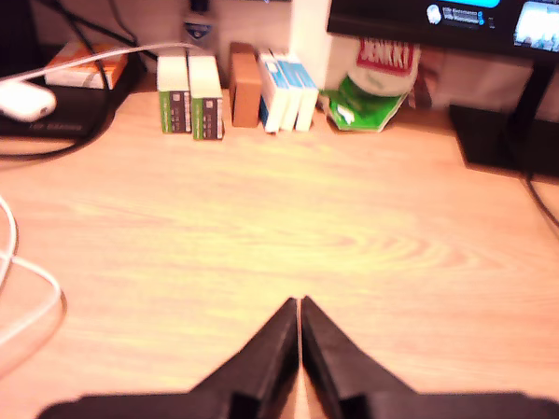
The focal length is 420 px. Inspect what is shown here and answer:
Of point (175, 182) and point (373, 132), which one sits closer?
point (175, 182)

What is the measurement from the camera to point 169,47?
22.04 inches

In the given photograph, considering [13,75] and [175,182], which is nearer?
[175,182]

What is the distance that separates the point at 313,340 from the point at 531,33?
456 millimetres

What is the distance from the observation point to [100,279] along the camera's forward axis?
28.5cm

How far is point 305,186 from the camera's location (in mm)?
407

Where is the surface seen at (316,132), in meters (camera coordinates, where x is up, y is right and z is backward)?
(0.093, 0.045, -0.506)

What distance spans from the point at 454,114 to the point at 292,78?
0.237 metres

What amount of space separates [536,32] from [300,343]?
17.75 inches

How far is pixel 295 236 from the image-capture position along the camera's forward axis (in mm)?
343

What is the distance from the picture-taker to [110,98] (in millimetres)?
481

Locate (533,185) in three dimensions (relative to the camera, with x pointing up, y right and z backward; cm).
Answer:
(2.6, 27.4, -45.4)

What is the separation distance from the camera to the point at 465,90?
59.5 cm

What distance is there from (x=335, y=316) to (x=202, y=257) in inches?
4.17

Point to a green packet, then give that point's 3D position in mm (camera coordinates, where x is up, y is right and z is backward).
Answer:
(362, 104), at (137, 109, -554)

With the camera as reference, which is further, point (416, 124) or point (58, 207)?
point (416, 124)

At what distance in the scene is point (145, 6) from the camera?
21.71 inches

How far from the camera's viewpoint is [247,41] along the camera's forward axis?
22.95 inches
